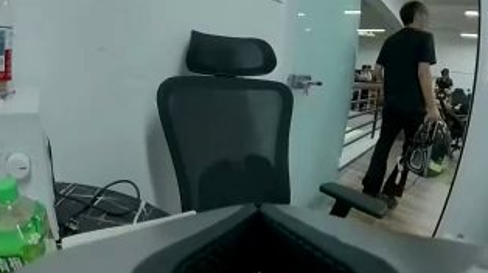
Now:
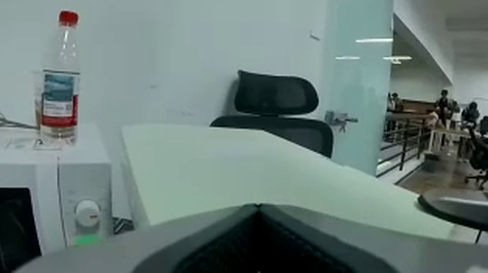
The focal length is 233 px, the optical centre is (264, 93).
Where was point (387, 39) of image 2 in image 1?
[355, 6]
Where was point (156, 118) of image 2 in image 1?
[105, 81]
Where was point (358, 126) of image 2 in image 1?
[321, 89]
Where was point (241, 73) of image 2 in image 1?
[194, 33]
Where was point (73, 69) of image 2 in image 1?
[6, 23]
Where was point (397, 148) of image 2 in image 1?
[367, 116]
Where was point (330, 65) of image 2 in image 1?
[292, 29]
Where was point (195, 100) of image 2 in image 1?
[147, 62]
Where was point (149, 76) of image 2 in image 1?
[96, 38]
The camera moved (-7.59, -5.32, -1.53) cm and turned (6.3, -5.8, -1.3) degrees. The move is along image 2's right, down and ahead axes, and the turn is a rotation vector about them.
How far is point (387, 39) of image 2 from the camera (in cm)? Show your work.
Same point in image 1: (355, 6)
Lens distortion: too large to triangulate
Estimated depth ≈ 173.7 cm
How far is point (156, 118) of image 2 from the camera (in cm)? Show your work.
Same point in image 1: (105, 81)
Lens distortion: too large to triangulate
Estimated depth ≈ 67.8 cm
